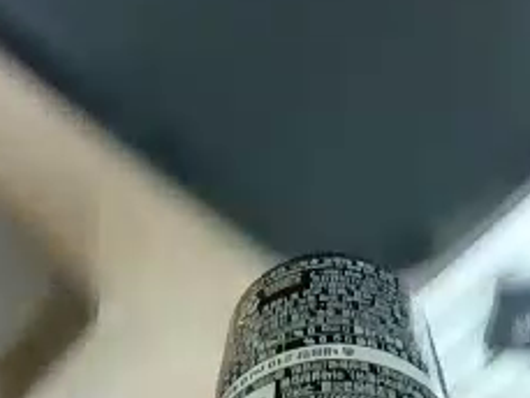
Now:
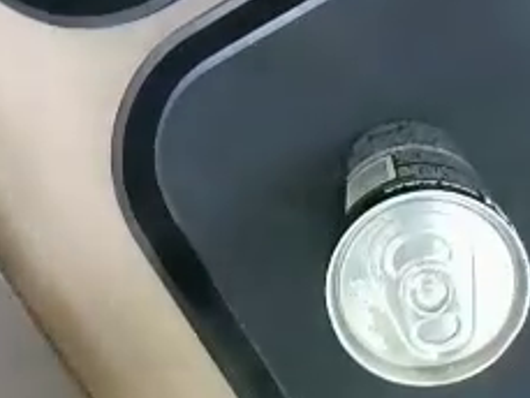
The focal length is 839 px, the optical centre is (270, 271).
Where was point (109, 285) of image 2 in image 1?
out of view
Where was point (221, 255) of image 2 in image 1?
[77, 23]
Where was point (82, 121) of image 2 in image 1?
out of view
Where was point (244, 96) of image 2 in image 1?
out of view
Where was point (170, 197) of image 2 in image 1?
out of view
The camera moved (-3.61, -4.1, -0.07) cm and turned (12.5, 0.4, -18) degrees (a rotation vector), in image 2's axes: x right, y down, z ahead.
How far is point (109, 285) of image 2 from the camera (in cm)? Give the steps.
In image 1: out of view, so can't triangulate
Depth ≈ 34.4 cm
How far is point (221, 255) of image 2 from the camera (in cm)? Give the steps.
In image 1: (77, 23)
Lens distortion: too large to triangulate
Depth ≈ 33.5 cm
